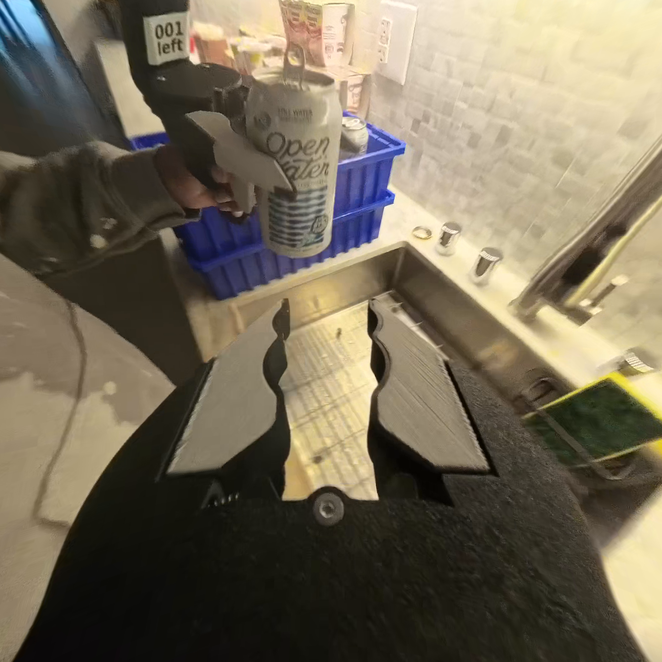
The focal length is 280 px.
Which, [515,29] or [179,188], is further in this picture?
[515,29]

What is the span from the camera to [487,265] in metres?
0.52

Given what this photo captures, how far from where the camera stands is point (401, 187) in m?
0.76

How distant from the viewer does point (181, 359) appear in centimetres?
149.3

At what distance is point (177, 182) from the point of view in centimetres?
26.4

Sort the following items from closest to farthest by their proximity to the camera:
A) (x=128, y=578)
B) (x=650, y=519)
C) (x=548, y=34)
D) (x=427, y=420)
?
(x=128, y=578) → (x=427, y=420) → (x=650, y=519) → (x=548, y=34)

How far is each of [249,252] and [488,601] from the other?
0.48m

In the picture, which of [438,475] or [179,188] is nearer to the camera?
[438,475]

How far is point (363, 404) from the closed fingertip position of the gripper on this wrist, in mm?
479

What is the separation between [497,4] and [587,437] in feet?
2.21

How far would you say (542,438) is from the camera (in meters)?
0.46

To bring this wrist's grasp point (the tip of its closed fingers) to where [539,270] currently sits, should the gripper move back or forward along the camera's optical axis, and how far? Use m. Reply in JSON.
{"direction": "forward", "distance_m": 0.099}

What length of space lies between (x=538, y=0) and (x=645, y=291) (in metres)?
0.44

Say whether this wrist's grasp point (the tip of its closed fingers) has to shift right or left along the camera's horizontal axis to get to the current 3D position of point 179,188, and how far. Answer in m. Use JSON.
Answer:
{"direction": "left", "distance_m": 0.147}

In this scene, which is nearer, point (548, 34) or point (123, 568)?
point (123, 568)

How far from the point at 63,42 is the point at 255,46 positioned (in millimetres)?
2229

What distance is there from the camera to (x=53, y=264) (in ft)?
0.97

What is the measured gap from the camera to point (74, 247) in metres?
0.29

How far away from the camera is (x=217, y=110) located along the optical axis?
21.9 centimetres

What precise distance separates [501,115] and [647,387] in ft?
1.66

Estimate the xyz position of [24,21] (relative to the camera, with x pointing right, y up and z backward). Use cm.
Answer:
(-337.5, 340.9, -305.6)

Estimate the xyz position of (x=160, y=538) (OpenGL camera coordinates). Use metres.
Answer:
(-0.031, -0.038, -0.051)

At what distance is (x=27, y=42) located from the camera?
3159 millimetres

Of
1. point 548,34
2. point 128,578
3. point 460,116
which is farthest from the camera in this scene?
point 460,116

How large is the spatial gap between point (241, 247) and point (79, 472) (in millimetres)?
363

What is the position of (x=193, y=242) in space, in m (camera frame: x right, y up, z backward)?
(-0.206, 0.133, -0.417)

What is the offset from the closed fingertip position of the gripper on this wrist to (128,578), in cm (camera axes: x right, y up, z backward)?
(-3.2, -5.3, 10.9)
